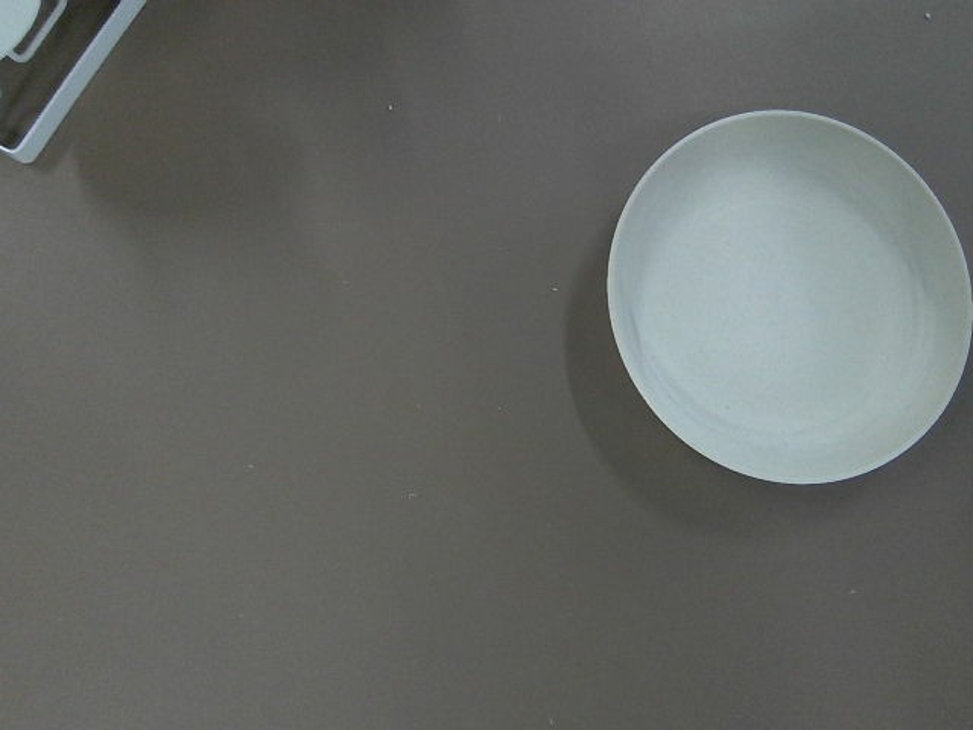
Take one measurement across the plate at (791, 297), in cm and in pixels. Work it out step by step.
Physical size: about 20.5 cm
Edges: (654, 163), (925, 434)
Size in the image = sqrt((925 - 654)^2 + (434 - 163)^2) = 383 px
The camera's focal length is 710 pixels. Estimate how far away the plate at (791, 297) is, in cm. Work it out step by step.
Depth = focal length * physical size / size in the image = 710 * 20.5 / 383 = 38.0 cm
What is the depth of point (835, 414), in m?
0.39
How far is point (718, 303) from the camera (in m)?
0.39
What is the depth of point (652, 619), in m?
0.37
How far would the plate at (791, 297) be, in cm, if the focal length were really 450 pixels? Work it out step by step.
Depth = focal length * physical size / size in the image = 450 * 20.5 / 383 = 24.1 cm
